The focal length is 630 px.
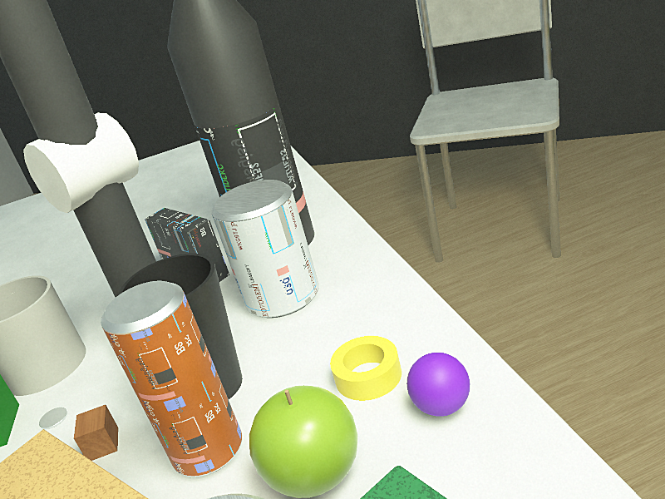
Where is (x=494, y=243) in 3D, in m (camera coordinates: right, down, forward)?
(0.558, -0.022, 2.189)

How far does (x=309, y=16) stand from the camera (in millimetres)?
2794

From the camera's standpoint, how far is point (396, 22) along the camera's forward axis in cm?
270.4

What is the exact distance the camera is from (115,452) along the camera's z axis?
0.481 m

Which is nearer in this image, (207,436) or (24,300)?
(207,436)

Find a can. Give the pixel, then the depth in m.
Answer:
(266,248), 0.546 m

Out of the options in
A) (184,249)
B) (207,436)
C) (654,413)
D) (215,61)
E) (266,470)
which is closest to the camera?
(266,470)

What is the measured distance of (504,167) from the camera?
8.784ft

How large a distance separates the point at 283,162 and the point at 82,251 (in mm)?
336

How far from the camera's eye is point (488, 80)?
2.726 m

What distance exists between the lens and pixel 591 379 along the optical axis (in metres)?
1.556

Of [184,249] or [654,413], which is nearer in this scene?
[184,249]

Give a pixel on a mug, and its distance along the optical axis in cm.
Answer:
[36, 336], 55.3 cm

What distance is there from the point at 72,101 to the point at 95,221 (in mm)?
97

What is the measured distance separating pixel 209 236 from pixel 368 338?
229mm

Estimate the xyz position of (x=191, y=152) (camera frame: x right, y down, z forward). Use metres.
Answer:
(-0.238, -0.163, 1.069)

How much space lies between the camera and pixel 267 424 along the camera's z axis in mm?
383

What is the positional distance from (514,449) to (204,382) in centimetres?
20.2

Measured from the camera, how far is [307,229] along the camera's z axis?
691mm
